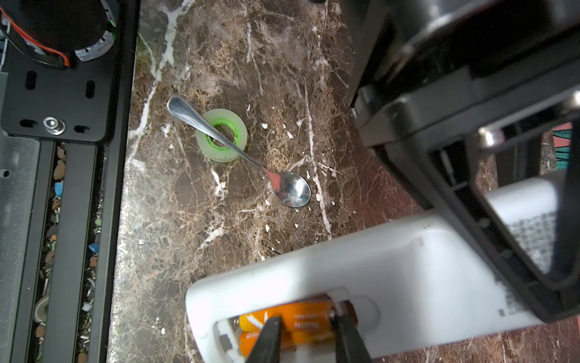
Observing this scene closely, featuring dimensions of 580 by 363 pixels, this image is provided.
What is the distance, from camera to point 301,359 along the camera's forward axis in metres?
0.097

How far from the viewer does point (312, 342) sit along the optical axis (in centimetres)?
9.3

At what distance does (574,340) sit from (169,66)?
74.2 centimetres

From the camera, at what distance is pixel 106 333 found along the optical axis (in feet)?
0.708

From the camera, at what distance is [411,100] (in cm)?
5.7

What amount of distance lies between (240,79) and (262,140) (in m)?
0.071

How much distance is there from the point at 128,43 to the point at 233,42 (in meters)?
0.103

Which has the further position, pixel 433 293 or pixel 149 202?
pixel 149 202

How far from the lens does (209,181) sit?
0.257 metres

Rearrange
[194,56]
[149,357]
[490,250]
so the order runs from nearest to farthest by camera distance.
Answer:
[490,250] < [149,357] < [194,56]

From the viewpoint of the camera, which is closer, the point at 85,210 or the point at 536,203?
the point at 536,203

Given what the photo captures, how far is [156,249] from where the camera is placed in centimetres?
23.5

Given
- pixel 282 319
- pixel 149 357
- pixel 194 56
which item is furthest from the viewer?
pixel 194 56

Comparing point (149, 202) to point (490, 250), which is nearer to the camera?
point (490, 250)

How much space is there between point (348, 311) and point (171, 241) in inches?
7.93

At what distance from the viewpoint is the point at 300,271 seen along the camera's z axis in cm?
9.5

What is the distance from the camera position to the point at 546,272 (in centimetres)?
7.6

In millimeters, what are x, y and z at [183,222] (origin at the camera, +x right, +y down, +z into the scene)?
(-104, 38, 245)

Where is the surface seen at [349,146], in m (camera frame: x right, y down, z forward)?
(0.078, -0.042, 0.312)

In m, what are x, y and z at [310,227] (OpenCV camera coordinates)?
(0.024, 0.051, 0.281)

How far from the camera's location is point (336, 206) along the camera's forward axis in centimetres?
29.4

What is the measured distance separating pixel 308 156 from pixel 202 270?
163 mm

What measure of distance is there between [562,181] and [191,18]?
1.084 feet
